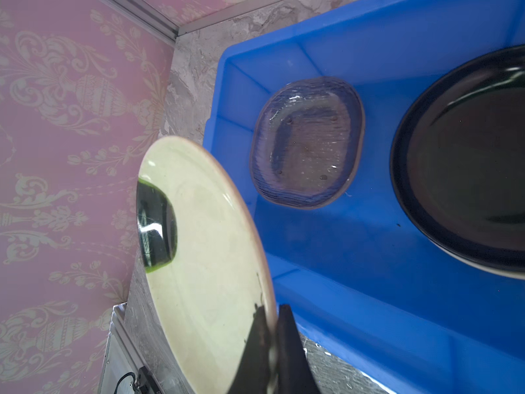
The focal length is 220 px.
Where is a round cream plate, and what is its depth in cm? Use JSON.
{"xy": [209, 279], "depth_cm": 14.4}
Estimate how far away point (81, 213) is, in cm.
53.2
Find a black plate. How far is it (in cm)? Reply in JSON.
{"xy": [487, 160], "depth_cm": 17.5}
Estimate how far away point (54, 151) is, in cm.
47.3
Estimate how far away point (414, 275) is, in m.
0.208
